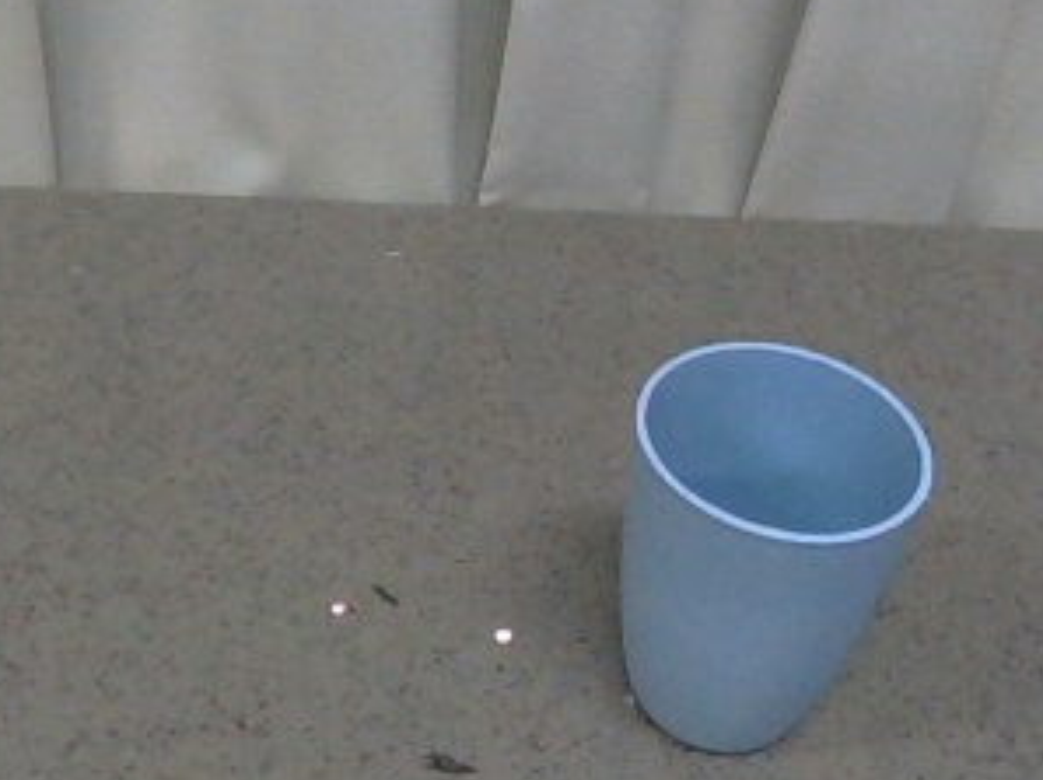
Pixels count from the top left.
Measured across, the blue cup comes to 70mm.
The estimated length of the blue cup is 116mm.
From the viewpoint of this photo, the blue cup is 337mm away.
